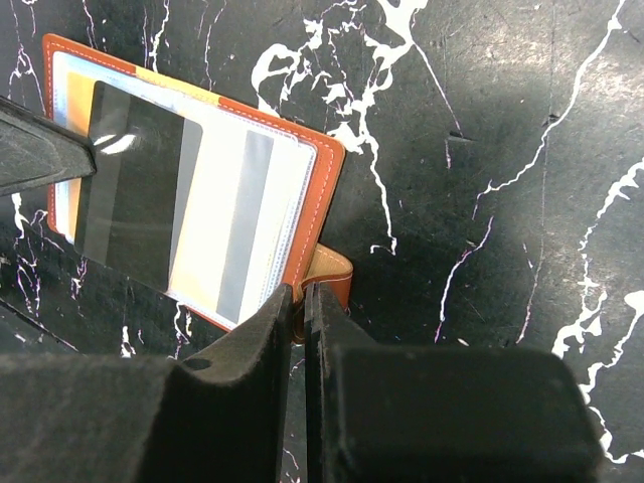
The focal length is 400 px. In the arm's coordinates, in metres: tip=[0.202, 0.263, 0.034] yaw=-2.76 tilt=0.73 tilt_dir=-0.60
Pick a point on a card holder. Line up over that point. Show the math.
Card holder: pixel (289, 256)
Going straight down, the gripper lands at: (321, 274)
Offset right in the image ≈ -0.013 m
Offset up in the image ≈ 0.007 m
Image right, in the arm's axes = (cos(yaw), sin(yaw)) = (cos(-2.76), sin(-2.76)) = (-0.928, -0.372)
Image up, in the arm's axes = (-sin(yaw), cos(yaw)) = (0.372, -0.928)
Move = offset right × image right + offset up × image up = -0.013 × (-0.928, -0.372) + 0.007 × (0.372, -0.928) = (0.015, -0.002) m
Goal = tip + move = (0.202, 0.263) + (0.015, -0.002) = (0.217, 0.261) m
Length of the move = √(0.015² + (-0.002)²) = 0.015 m
Lined up to begin with (within 0.02 m)? 0.015 < 0.02, so yes
